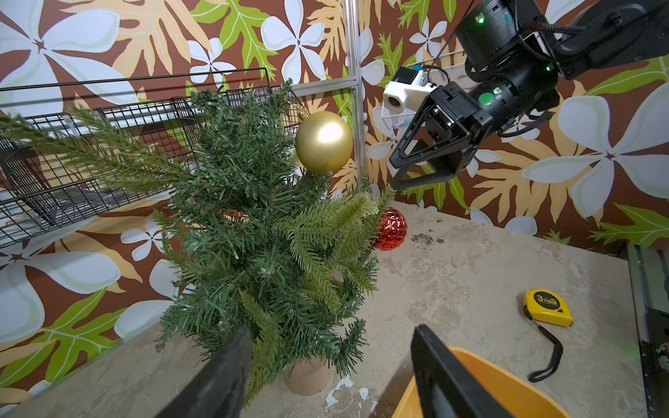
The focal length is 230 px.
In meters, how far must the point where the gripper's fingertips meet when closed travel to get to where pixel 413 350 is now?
0.03

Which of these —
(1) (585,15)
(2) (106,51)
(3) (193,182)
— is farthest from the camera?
(2) (106,51)

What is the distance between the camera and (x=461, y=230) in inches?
25.44

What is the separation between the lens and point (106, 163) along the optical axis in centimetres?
15.6

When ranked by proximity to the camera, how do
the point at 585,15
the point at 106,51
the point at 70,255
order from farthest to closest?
the point at 70,255 > the point at 106,51 > the point at 585,15

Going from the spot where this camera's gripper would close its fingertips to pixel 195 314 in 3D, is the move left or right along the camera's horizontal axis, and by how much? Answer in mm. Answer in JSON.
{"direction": "left", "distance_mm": 113}

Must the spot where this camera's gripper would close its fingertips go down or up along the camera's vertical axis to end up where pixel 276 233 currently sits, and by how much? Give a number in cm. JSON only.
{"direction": "up", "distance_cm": 2.6}

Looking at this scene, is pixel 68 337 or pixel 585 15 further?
pixel 68 337

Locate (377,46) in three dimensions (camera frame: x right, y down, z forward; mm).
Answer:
(142, -481, 748)

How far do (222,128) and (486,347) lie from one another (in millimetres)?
471

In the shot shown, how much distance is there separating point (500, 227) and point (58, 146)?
792 mm

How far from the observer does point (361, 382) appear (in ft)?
1.17

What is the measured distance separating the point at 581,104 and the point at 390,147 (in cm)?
48.4

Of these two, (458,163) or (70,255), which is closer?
(458,163)

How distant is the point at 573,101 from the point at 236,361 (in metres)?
0.73

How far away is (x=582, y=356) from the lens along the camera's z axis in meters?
0.35

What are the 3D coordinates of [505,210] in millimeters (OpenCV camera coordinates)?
(494, 9, 672)

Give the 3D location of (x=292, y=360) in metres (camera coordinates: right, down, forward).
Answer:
(-0.036, 0.126, 0.205)

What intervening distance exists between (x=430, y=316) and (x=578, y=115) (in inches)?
19.96

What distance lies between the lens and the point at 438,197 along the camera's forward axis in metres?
0.80

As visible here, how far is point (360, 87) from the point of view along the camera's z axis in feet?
2.75

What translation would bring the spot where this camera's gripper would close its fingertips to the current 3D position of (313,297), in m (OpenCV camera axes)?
(-0.020, 0.038, 0.148)

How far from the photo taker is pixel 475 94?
269mm

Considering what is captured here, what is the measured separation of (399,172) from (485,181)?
49.9 centimetres

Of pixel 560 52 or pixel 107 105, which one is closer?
pixel 560 52

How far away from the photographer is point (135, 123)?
1.398ft

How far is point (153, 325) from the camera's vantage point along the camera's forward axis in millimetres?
504
